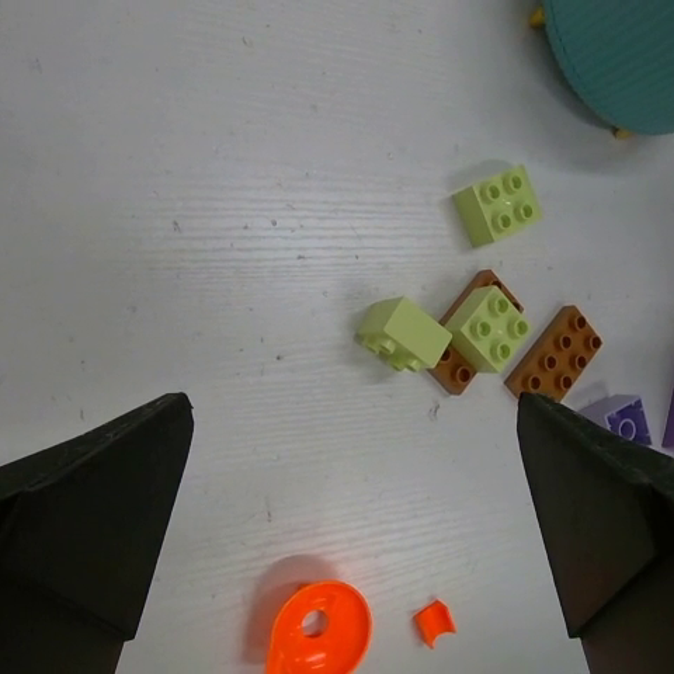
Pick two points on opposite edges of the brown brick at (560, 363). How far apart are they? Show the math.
Actual size ≈ 3.4 cm
Opposite edges: (533, 342), (578, 377)
Size in pixels = sqrt((578 - 533)^2 + (377 - 342)^2) = 57 px
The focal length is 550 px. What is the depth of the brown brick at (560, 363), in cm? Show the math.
Distance from the camera = focal length * actual size / size in pixels = 550 * 3.4 / 57 = 32.8 cm
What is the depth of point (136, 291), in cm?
23.2
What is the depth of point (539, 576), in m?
0.315
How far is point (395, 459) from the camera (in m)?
0.279
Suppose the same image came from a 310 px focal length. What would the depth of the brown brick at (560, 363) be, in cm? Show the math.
Distance from the camera = focal length * actual size / size in pixels = 310 * 3.4 / 57 = 18.5 cm
